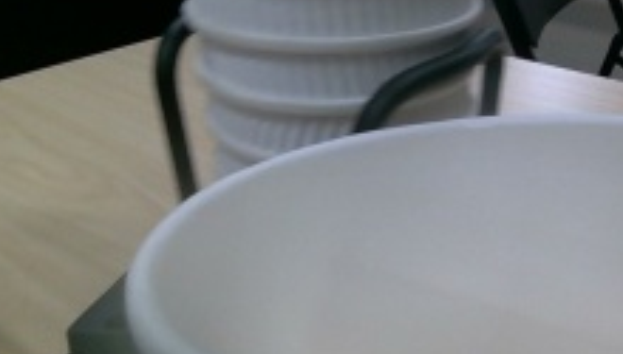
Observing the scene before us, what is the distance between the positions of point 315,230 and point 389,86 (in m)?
0.052

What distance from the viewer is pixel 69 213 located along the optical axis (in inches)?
13.77

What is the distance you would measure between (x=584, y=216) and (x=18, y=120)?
1.456ft

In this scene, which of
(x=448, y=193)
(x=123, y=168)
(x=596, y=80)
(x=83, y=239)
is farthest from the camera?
(x=596, y=80)

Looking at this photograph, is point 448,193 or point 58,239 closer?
point 448,193

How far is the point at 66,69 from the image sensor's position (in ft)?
1.836

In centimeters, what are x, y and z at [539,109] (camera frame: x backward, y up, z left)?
(-42.7, 5.0, -16.4)

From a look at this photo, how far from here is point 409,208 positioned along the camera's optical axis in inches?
3.89

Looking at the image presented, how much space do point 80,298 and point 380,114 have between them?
198mm

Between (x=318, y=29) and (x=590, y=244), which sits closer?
(x=590, y=244)

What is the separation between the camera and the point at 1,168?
40.3 cm

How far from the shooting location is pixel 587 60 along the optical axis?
159.6cm

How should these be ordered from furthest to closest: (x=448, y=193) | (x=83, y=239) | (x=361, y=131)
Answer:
(x=83, y=239), (x=361, y=131), (x=448, y=193)

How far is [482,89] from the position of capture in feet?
0.592

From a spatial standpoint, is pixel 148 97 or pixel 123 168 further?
pixel 148 97

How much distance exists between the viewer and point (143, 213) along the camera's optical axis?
0.343 meters

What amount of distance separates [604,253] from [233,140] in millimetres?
98

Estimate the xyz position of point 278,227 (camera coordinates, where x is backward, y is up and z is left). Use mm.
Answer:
(-94, -8, 4)

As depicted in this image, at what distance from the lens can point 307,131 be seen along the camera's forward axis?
150mm

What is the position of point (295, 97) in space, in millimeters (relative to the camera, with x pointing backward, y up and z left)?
(-146, 18, 3)

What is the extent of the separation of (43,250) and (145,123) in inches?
5.92

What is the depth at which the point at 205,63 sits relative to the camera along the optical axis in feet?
0.542

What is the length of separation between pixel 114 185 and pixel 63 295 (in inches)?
3.91
